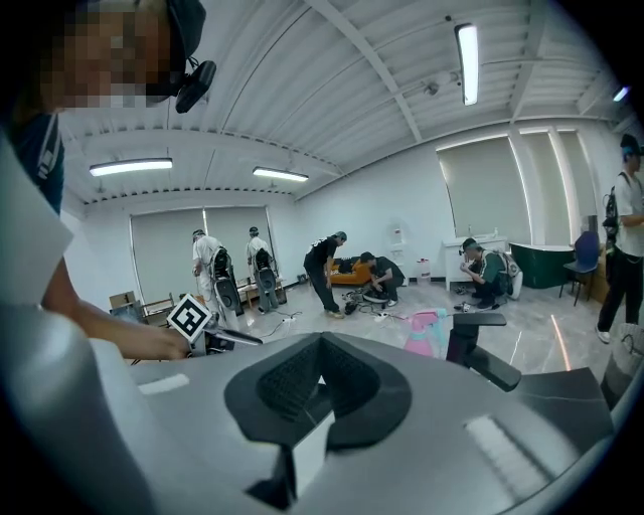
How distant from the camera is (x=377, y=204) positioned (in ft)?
10.367

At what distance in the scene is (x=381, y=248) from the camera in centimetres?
329.0

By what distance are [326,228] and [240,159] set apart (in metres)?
2.681

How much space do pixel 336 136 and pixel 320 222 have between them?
7.818 feet

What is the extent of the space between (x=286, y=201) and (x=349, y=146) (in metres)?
2.651

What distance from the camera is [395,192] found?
9.347 ft

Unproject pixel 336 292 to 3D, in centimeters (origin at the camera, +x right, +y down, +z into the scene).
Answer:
(32.7, 75.4, 326.5)

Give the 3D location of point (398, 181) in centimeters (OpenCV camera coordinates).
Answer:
(159.5, -157.4, 275.2)

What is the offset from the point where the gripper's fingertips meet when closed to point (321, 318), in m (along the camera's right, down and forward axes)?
(0.005, 0.901, 2.189)

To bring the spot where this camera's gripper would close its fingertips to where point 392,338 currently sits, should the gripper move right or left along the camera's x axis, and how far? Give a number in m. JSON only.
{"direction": "right", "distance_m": 0.791}

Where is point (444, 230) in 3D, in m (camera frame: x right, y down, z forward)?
(2.304, -0.506, 2.387)

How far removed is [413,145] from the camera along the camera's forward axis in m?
2.235

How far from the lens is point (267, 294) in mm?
2924

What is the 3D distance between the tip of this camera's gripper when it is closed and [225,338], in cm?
25.6

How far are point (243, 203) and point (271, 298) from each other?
259.7 centimetres

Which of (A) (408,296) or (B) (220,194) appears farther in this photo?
(B) (220,194)

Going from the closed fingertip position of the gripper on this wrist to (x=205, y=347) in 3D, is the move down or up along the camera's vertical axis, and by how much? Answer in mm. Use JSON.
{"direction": "down", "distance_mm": 120}

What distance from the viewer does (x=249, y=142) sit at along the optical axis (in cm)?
184.0

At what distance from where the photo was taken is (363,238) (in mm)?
3542

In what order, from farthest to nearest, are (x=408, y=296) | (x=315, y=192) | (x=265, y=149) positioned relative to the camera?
(x=315, y=192) → (x=408, y=296) → (x=265, y=149)

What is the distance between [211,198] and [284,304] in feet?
10.025

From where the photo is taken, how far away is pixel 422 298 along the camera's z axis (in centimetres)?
214.9

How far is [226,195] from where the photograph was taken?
10.931ft

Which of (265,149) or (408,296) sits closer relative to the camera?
(265,149)

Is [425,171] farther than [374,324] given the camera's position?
Yes

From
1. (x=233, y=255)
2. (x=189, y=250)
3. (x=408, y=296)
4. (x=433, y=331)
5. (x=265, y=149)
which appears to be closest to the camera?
(x=433, y=331)

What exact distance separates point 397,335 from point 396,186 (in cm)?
278.9
